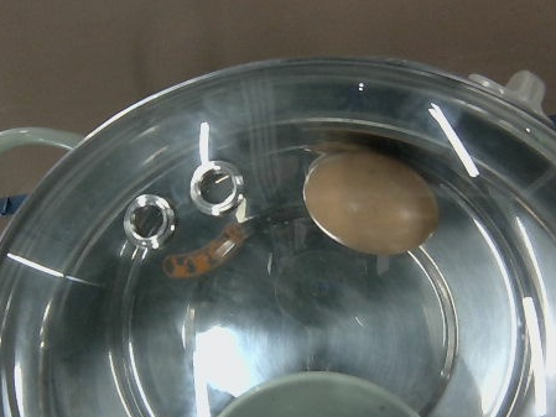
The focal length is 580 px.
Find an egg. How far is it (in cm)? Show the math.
Location: (364, 197)
Endpoints: (306, 179), (436, 226)
Span in the image = √((436 − 306)² + (226 − 179)²) = 138 px
Actual span ≈ 5.7 cm
Distance from the camera = focal length × actual span ÷ span in the image = 580 × 5.7 ÷ 138 = 24.0 cm
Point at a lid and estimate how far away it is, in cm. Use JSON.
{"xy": [233, 240], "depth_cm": 27.1}
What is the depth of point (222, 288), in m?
0.28
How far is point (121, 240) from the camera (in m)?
0.22
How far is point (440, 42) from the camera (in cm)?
29.4
